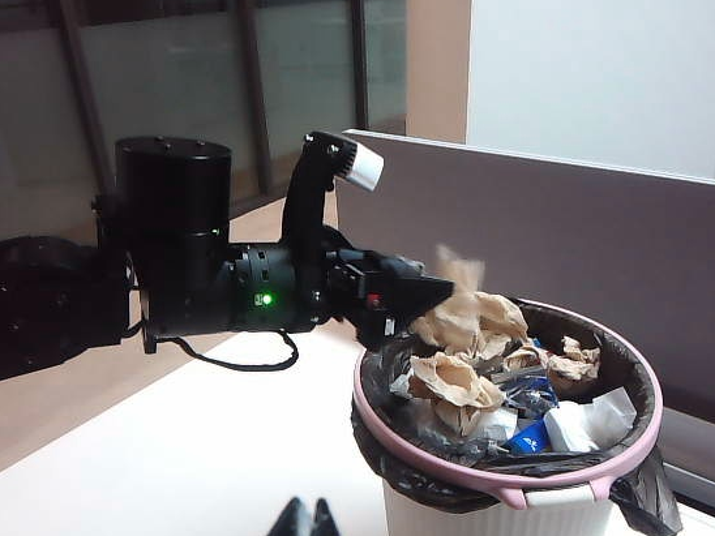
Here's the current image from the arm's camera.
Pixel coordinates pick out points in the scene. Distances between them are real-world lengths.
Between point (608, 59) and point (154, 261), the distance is 2.11 m.
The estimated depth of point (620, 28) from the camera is 2.02 m.
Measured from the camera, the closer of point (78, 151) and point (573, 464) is point (573, 464).
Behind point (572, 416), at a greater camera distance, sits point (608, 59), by 1.60 m.
